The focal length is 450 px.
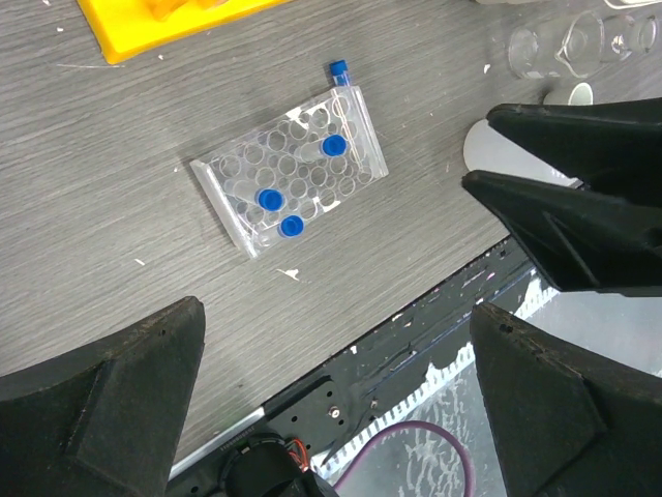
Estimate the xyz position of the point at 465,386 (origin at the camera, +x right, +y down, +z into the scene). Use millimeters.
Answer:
(167, 171, 547)

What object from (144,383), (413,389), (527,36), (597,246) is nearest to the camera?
(144,383)

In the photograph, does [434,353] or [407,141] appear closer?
[407,141]

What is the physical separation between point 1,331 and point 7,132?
12.4 centimetres

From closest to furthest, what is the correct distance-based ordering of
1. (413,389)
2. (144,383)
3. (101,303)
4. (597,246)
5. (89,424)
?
(89,424) < (144,383) < (597,246) < (101,303) < (413,389)

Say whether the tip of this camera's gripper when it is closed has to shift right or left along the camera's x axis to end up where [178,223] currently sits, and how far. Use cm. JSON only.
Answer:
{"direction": "left", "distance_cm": 11.1}

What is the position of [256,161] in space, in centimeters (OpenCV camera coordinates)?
(-5.6, -6.5, 33.6)

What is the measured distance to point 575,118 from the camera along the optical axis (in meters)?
0.199

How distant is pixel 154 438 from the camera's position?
11.0 cm

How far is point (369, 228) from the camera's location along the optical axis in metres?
0.414

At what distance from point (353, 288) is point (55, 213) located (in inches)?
9.69

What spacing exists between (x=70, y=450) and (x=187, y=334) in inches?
2.22

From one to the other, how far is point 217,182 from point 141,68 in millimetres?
86

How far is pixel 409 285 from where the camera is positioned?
1.506 ft

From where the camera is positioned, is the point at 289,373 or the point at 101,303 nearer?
the point at 101,303

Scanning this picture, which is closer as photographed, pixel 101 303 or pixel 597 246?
pixel 597 246

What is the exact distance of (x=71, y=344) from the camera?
1.012 ft

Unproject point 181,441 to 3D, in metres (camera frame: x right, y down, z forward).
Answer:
(-0.123, 0.160, 0.370)

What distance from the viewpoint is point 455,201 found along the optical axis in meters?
0.464

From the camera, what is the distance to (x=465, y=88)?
1.419 feet

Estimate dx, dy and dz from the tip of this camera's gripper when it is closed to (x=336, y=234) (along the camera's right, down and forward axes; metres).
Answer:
(0.004, -0.031, 0.249)

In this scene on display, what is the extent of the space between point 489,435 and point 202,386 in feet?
1.390

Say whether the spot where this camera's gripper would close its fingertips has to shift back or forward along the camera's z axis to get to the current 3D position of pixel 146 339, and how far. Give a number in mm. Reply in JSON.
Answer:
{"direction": "back", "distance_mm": 44}

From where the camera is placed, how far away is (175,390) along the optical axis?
0.402 ft

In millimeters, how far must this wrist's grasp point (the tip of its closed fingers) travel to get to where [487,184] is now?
97

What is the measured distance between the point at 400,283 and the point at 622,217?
0.285m

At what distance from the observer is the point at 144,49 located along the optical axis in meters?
0.282
